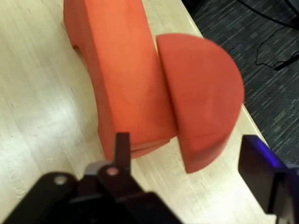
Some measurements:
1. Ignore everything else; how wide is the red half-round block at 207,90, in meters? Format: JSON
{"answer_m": 0.043}
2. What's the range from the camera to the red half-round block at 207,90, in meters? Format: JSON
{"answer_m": 0.184}
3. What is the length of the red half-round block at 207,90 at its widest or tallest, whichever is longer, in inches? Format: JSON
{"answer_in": 2.9}
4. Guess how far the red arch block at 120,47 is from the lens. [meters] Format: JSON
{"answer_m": 0.197}
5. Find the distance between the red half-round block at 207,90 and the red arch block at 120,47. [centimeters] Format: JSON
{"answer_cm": 5.8}
